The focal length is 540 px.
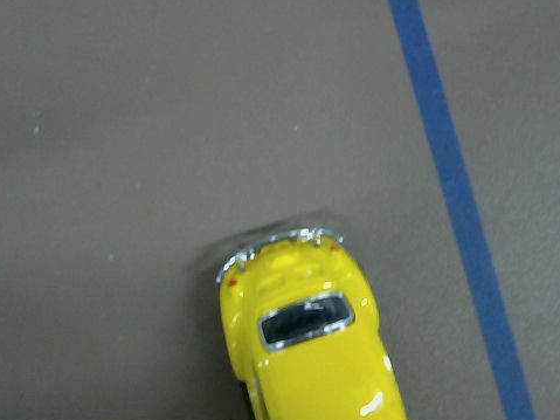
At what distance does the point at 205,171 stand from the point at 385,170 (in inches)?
2.36

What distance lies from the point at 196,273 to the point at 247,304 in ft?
0.099

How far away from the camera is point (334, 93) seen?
18.1 cm

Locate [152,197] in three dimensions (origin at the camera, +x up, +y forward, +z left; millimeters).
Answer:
(4, 175, 42)

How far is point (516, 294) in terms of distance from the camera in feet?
0.603

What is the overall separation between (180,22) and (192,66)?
1.5 centimetres

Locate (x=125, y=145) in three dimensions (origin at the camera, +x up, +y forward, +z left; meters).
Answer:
(0.021, 0.175, 0.051)

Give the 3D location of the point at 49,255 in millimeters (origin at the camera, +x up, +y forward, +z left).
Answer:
(-15, 172, 74)

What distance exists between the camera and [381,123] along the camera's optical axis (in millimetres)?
182

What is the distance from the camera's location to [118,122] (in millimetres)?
176

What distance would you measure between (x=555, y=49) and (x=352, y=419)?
0.466ft

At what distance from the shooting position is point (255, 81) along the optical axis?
0.179 metres

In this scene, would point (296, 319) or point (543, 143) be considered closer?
point (296, 319)

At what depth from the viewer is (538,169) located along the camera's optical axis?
0.610 ft

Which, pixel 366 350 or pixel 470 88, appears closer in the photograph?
pixel 366 350

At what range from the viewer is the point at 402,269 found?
0.181 metres

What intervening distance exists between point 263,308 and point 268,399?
0.023 metres

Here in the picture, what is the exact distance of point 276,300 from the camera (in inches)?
5.84

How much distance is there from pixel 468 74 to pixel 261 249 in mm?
94

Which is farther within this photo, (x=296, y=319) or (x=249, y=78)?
(x=249, y=78)

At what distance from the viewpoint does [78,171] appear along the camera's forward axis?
174mm
